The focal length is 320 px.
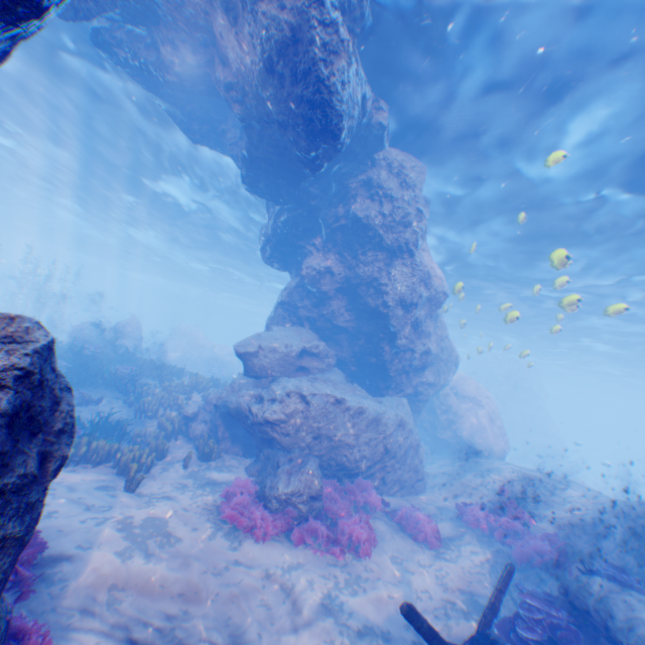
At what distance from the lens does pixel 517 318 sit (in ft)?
37.7

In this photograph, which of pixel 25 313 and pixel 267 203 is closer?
pixel 267 203

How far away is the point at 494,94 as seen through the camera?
30.5 feet

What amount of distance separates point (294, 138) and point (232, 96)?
6.63 ft

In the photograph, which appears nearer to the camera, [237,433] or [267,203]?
[237,433]

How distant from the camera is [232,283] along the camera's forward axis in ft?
143

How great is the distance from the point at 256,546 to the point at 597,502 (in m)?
11.4

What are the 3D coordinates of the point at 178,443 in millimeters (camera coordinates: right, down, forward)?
(-5239, 4430, 11766)

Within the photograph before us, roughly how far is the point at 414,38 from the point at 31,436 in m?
11.2

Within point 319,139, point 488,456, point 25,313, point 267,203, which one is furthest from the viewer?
point 25,313

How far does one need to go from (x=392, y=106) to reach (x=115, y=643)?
13.9 m

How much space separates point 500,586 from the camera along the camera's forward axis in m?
5.57

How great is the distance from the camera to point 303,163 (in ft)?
31.2

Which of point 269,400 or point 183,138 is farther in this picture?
point 183,138

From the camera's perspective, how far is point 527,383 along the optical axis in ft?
141

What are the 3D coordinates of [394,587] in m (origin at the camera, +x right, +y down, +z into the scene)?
(1.67, 6.14, 7.49)

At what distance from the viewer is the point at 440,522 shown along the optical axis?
1102cm

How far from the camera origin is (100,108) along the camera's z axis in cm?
1433

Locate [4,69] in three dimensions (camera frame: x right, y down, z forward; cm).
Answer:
(-1319, -1051, 1338)

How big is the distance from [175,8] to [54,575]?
1106 cm

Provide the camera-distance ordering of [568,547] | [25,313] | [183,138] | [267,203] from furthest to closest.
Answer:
[25,313], [183,138], [267,203], [568,547]

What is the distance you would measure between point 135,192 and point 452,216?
2071cm

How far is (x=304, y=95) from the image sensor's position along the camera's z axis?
23.5 feet
